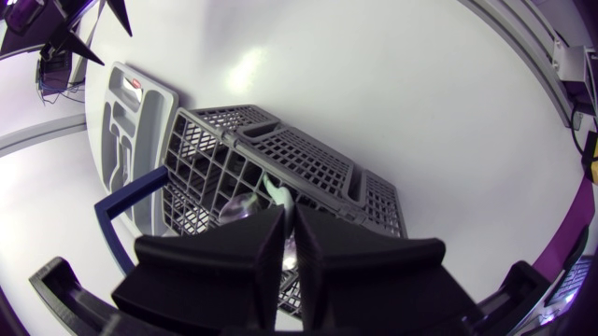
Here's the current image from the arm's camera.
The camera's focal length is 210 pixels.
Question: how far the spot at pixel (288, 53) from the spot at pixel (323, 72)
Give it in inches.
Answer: 1.9 inches

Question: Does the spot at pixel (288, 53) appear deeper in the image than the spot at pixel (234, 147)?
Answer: Yes

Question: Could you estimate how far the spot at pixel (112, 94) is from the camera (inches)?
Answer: 13.3 inches

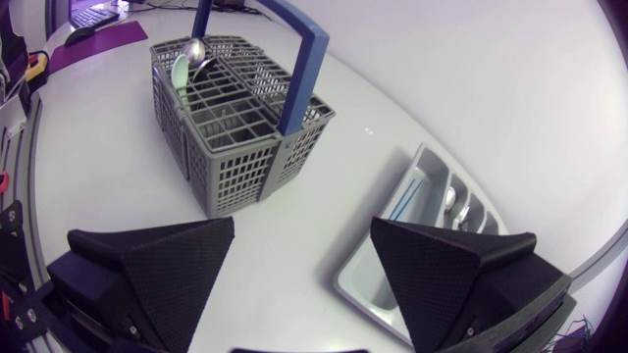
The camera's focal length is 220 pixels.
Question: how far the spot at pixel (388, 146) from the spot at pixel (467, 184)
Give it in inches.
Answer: 8.0 inches

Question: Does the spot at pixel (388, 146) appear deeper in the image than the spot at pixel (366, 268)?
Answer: Yes

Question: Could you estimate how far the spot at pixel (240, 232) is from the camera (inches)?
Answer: 9.3 inches

